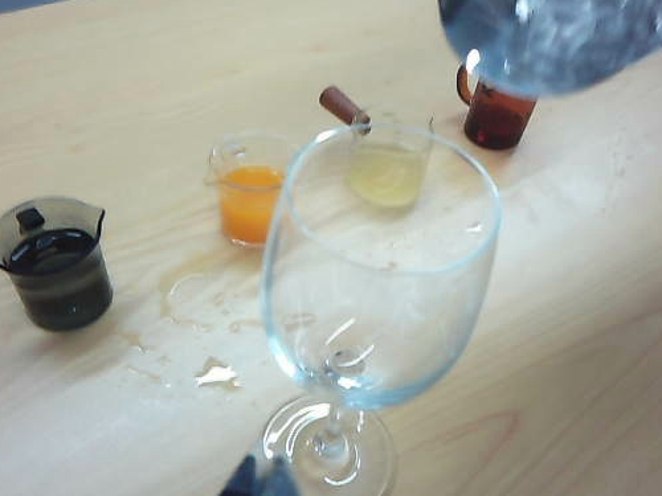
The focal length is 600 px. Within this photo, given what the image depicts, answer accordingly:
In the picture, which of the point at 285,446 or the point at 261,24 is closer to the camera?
the point at 285,446

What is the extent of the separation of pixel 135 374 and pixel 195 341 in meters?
0.039

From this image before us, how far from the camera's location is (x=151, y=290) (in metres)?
0.388

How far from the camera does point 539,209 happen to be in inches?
18.70

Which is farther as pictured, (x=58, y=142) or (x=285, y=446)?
(x=58, y=142)

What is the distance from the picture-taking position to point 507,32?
0.259m

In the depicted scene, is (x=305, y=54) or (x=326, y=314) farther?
(x=305, y=54)

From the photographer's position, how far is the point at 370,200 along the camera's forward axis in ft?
1.476

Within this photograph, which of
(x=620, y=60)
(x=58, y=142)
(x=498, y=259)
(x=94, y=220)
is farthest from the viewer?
(x=58, y=142)

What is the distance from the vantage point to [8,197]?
0.429 meters

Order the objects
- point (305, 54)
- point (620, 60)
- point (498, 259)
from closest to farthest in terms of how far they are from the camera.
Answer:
point (620, 60), point (498, 259), point (305, 54)

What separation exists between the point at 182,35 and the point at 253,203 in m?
0.294

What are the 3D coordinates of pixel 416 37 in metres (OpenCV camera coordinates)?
(0.090, -0.222, 0.633)

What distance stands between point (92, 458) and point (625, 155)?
1.571 ft

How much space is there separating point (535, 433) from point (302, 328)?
0.214 meters

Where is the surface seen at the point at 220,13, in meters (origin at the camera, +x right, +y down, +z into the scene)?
(-0.116, -0.246, 0.628)

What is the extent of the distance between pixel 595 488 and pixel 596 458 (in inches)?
0.71

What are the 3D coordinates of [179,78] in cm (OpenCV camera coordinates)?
(-13.8, -15.5, 54.5)

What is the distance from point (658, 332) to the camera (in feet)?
1.329

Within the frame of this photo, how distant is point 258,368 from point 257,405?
0.024 m

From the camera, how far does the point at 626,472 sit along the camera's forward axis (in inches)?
13.33

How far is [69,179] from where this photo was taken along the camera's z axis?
0.447m

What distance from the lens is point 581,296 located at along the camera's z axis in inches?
16.51
